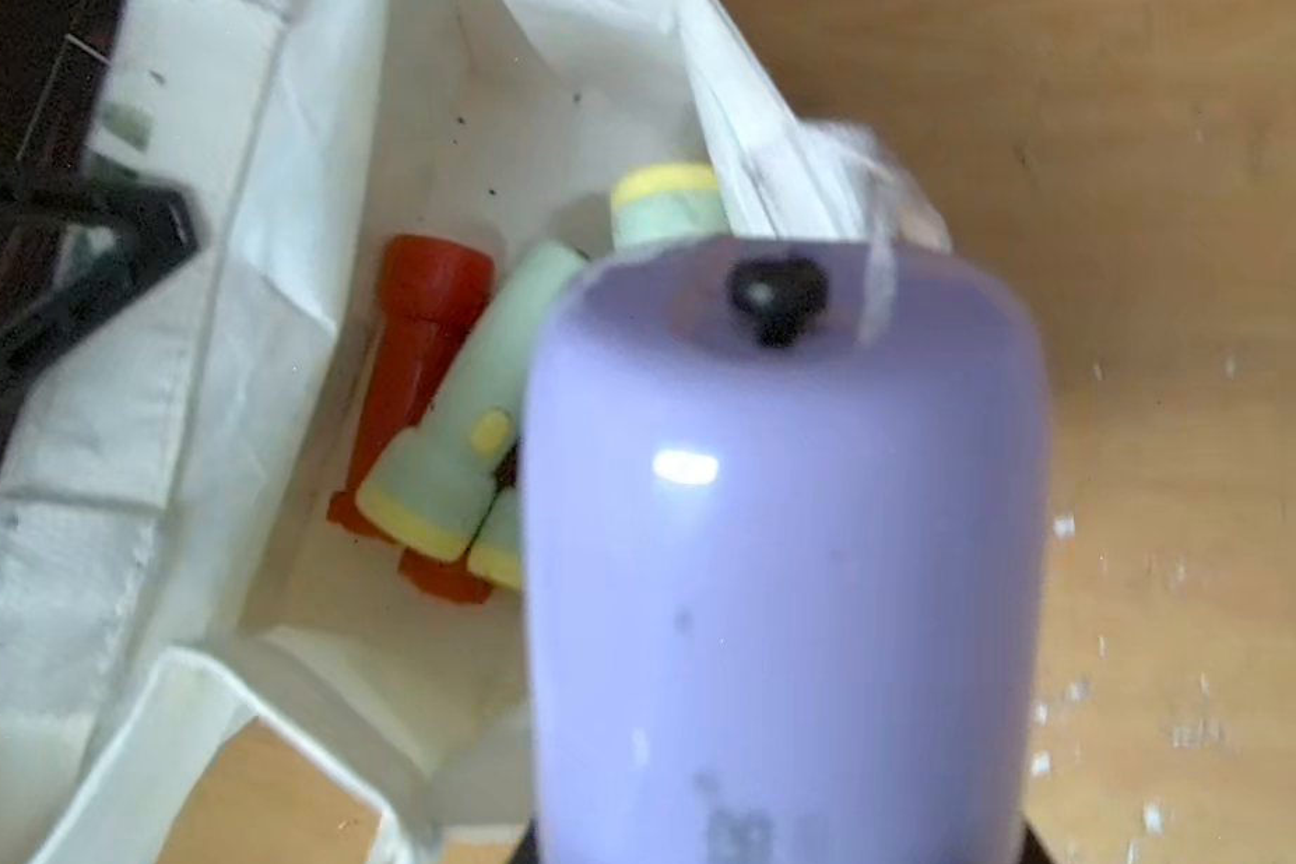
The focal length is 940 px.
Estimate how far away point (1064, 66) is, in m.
0.410
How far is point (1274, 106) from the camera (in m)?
0.375
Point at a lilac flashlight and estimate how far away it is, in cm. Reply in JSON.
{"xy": [782, 443], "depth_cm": 5.8}
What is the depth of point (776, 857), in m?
0.063
